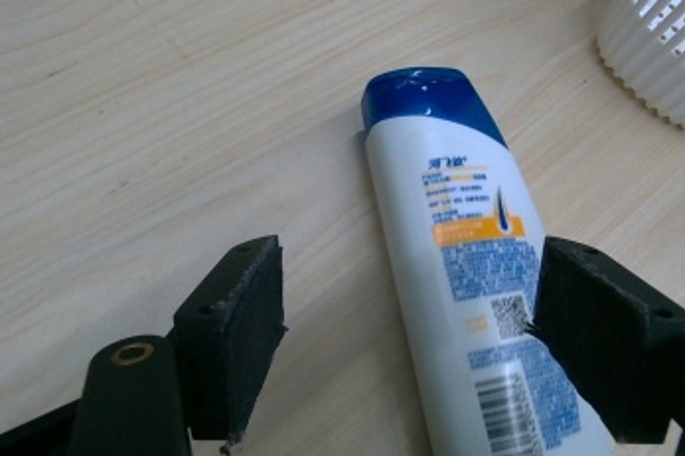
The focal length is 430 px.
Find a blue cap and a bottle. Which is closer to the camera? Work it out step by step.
Blue cap: pixel (415, 91), depth ≈ 15.6 cm
Bottle: pixel (510, 421), depth ≈ 12.3 cm
Compare the depths: 12.3 < 15.6
Closer: bottle
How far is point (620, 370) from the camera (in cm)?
7.3
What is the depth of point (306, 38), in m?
0.20
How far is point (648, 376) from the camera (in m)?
0.07
